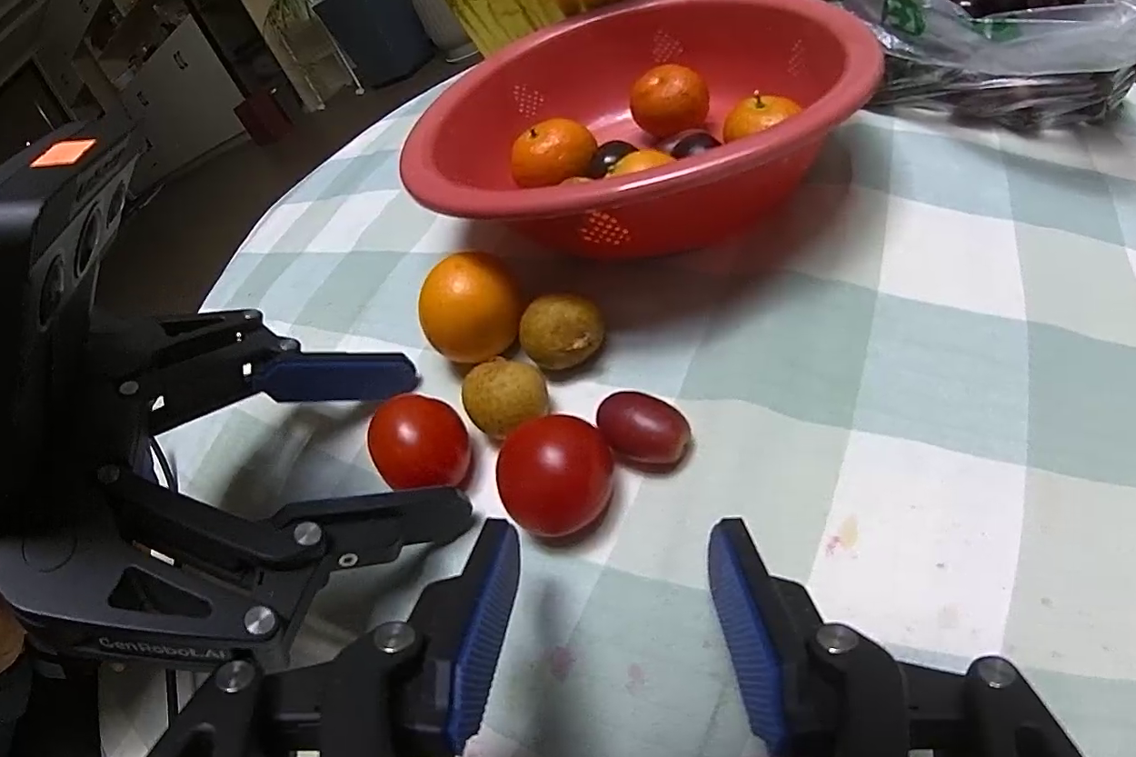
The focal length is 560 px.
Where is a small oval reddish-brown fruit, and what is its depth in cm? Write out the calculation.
Position in the image: (641, 428)
Endpoints: (596, 413), (689, 444)
Size in the image = √((689 − 596)² + (444 − 413)²) = 98 px
Physical size ≈ 2.7 cm
Distance = focal length × physical size ÷ size in the image = 560 × 2.7 ÷ 98 = 15.4 cm
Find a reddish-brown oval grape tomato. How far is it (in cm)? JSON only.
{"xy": [418, 444], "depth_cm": 15.4}
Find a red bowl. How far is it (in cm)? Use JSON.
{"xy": [752, 38], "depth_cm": 22.6}
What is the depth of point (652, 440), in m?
0.145
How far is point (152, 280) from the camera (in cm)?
198.8
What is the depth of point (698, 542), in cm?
13.9
